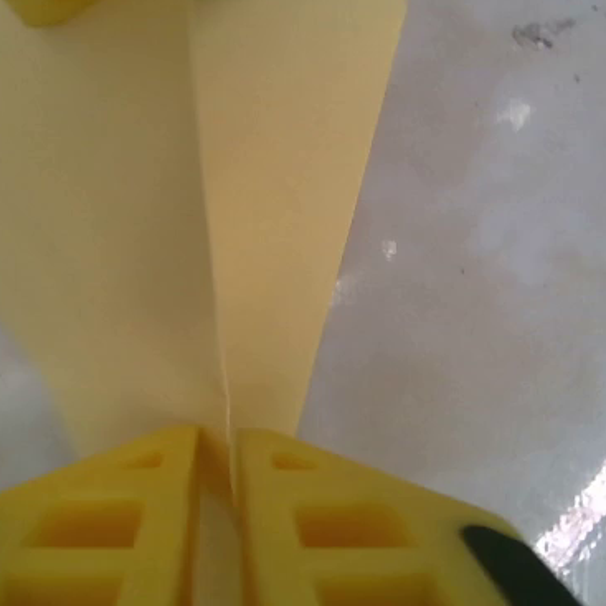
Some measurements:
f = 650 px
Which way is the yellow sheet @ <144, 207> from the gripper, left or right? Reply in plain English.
Measured against the claw, the yellow sheet @ <144, 207> lies left.
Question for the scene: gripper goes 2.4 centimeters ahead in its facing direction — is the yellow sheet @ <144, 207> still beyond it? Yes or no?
Yes.
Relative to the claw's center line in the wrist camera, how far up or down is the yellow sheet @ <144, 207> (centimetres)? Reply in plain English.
To bring the jaws onto the yellow sheet @ <144, 207> vertically in the wrist view, the gripper should travel 2.2 centimeters up.
